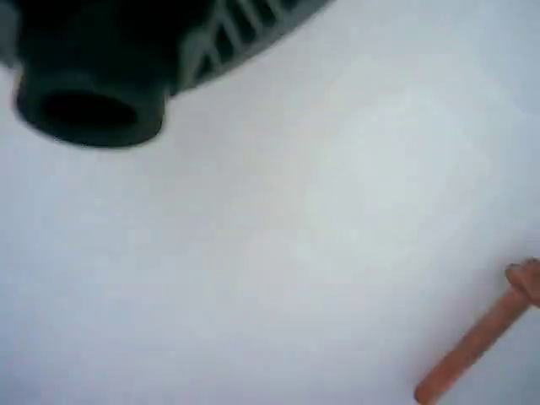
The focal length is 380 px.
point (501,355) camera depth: 23.3 cm.
